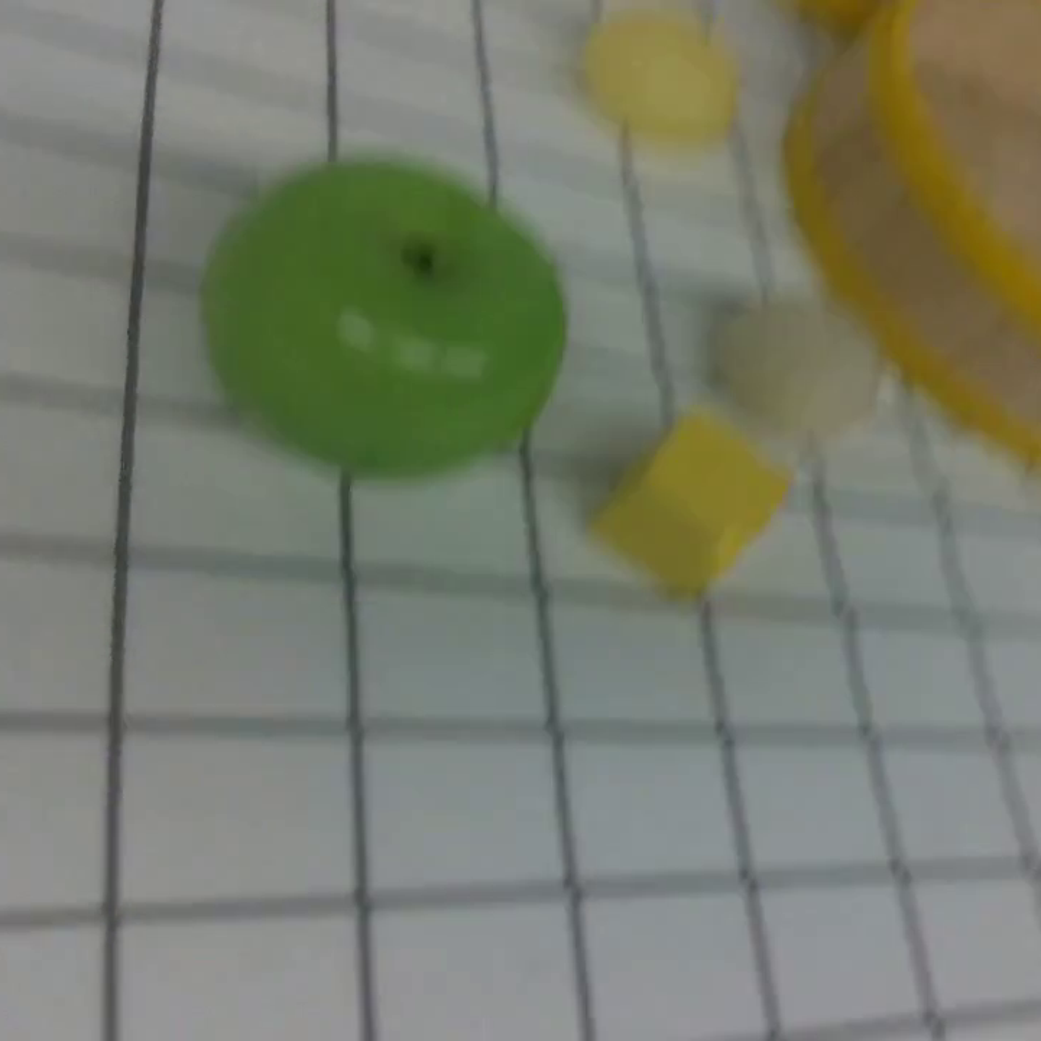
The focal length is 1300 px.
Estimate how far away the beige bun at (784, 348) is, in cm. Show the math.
Real span ≈ 4.7 cm
Endpoints: (760, 300), (829, 438)
Span in the image = √((829 - 760)² + (438 - 300)²) = 154 px
Distance = focal length × real span / span in the image = 1300 × 4.7 / 154 = 39.7 cm
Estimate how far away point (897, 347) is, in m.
0.432
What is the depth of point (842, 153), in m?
0.436
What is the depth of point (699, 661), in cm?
34.1
